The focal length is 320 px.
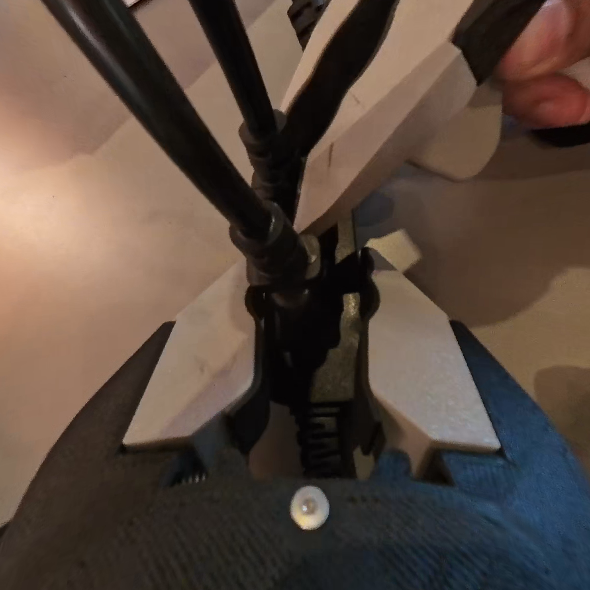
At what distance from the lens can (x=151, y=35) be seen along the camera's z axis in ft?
0.768

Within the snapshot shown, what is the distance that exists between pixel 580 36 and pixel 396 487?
11.4 centimetres

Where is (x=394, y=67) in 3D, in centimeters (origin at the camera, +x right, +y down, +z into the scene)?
(2.4, -5.5, 7.4)

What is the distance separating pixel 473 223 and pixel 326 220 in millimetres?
92

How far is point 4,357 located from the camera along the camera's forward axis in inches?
7.42

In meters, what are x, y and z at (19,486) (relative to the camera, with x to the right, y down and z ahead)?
(-0.132, 0.091, 0.167)

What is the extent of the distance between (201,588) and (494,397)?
0.210ft

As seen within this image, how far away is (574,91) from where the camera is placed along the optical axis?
0.102 meters

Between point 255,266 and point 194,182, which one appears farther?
point 255,266

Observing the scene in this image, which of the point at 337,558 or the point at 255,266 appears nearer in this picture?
the point at 337,558

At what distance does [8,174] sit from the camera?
0.745ft

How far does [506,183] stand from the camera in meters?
0.150

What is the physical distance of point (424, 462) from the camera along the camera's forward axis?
2.53 inches

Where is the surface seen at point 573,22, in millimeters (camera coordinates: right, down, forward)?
(69, -68, 73)

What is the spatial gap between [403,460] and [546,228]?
0.461 feet

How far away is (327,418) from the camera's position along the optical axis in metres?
0.121

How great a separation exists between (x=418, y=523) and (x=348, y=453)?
81 mm

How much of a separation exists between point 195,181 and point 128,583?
0.199ft

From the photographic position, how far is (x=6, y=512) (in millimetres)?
165

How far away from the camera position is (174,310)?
173 mm
